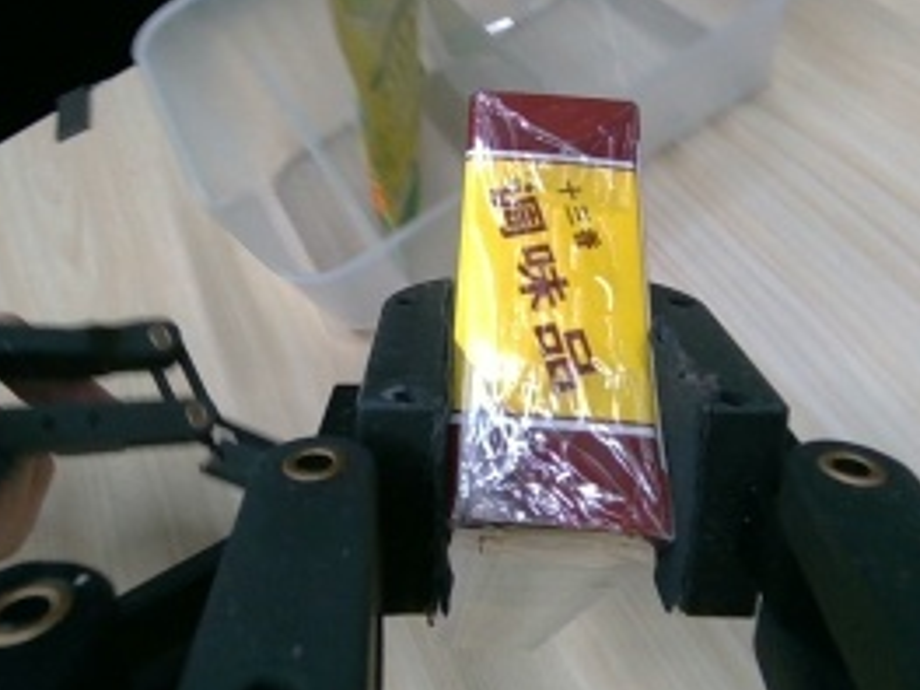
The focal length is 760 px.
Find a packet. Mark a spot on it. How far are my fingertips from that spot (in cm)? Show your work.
Where the fingertips would meet: at (521, 328), depth ≈ 11.2 cm
Packet: at (561, 467), depth ≈ 7.7 cm
Ahead = object depth - fingertip depth = 7.7 - 11.2 = -3.5 cm
Right of the fingertips ≈ 0.1 cm
Down from the fingertips ≈ 1.2 cm
Total distance = sqrt(ahead^2 + right^2 + down^2) = sqrt((-3.5)^2 + 0.1^2 + 1.2^2) = 3.7 cm
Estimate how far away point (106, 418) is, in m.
0.18
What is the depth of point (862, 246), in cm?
26.7
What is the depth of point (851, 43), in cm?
32.1
